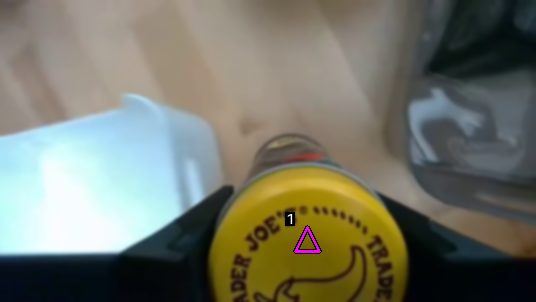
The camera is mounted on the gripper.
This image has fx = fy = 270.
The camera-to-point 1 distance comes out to 7cm.
